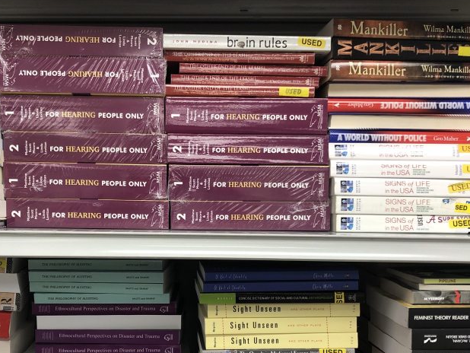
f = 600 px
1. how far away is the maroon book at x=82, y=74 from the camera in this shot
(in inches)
32.1 in
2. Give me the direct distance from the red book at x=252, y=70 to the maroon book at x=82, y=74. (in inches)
9.1 in
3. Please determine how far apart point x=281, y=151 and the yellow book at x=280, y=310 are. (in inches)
8.6 in
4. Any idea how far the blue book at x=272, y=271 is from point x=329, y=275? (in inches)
3.1 in
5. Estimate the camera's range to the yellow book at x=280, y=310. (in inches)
33.1 in
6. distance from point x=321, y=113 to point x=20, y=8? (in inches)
19.9 in
